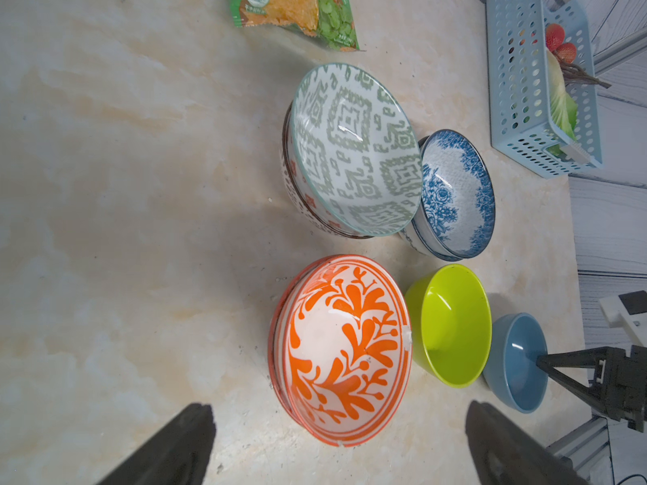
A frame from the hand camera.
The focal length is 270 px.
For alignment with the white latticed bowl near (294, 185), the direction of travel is left.
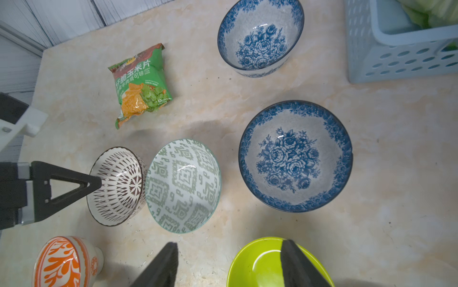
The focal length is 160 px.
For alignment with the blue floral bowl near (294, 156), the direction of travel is right.
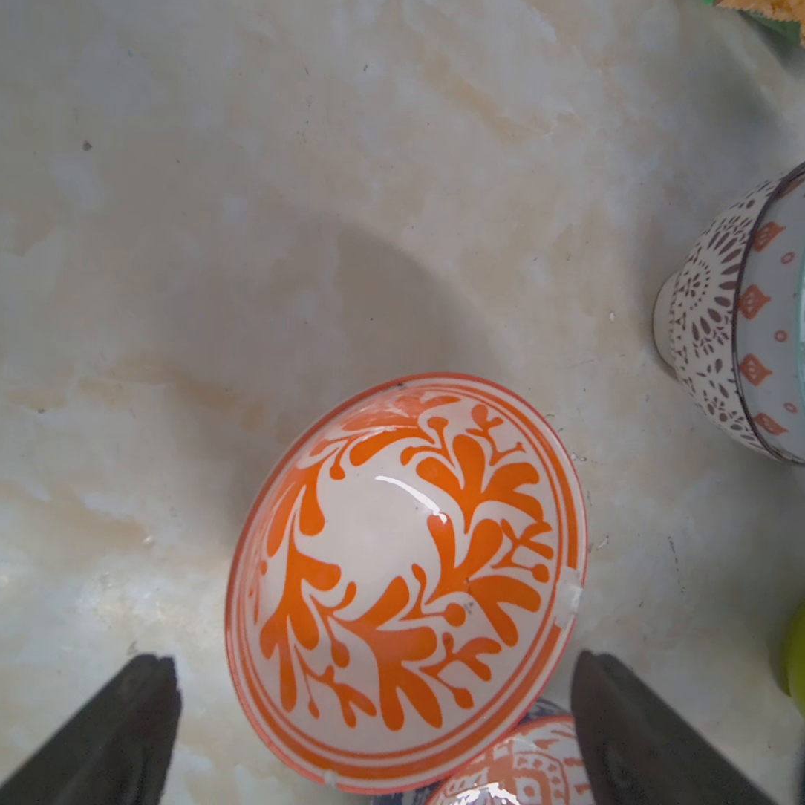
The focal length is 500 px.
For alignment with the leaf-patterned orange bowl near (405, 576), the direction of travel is right.
